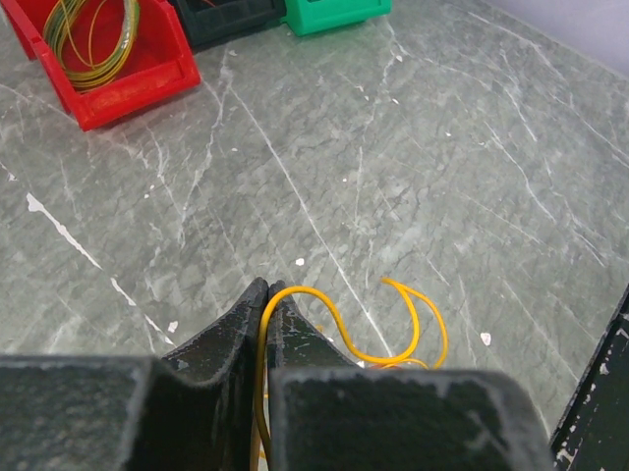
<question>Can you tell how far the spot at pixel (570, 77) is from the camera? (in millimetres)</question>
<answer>537 mm.</answer>
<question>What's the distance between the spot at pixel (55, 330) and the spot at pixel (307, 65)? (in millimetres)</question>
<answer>366 mm.</answer>
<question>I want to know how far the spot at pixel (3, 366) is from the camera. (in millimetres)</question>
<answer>33 mm.</answer>
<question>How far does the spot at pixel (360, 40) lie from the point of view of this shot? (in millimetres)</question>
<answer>513 mm.</answer>
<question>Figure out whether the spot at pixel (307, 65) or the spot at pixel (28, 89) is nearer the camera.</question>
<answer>The spot at pixel (28, 89).</answer>
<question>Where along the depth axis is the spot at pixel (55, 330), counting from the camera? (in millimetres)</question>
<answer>293 mm.</answer>
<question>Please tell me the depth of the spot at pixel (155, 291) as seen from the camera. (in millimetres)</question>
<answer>320 mm.</answer>
